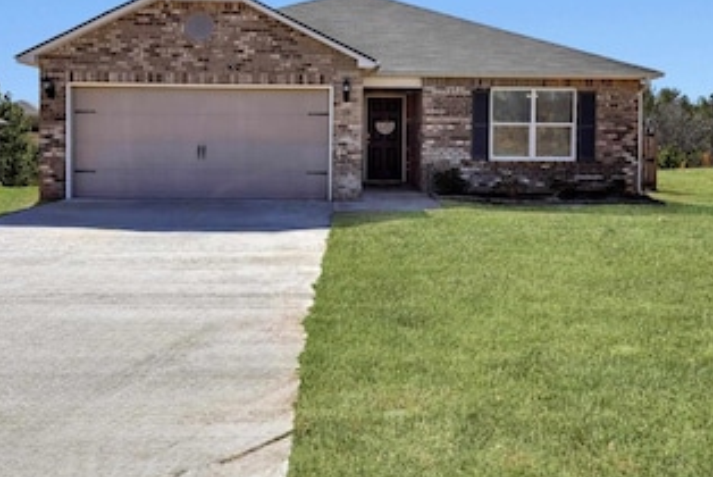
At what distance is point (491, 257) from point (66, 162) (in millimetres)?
9851

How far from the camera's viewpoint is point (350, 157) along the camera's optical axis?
16.4 m

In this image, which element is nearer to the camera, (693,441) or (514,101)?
(693,441)

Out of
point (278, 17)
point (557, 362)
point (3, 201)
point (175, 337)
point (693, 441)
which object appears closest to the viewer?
point (693, 441)

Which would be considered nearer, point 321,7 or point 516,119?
point 516,119

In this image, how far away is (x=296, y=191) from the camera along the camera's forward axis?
1648cm

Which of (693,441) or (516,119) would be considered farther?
(516,119)

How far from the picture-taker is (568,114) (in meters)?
17.8

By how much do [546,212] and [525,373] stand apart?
10.1m

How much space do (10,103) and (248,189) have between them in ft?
76.9

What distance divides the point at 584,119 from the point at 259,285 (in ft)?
37.1

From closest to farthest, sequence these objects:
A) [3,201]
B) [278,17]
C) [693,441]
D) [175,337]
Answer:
[693,441], [175,337], [278,17], [3,201]

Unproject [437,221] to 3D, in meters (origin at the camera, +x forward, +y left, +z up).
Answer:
(12.90, -1.22, 0.27)

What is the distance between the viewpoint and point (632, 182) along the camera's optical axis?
59.1 ft

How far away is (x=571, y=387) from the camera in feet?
16.0

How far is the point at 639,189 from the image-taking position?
18145 millimetres

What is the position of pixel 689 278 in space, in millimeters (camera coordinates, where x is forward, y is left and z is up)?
(8186, -3208, -378)

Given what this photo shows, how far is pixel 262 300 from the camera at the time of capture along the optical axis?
769cm

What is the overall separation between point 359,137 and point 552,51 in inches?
213

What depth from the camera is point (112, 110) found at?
53.1 ft

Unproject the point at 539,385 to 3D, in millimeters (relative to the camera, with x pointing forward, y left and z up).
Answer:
(4936, -1050, -833)

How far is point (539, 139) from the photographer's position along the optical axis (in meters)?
17.9

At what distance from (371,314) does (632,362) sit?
2.19 metres
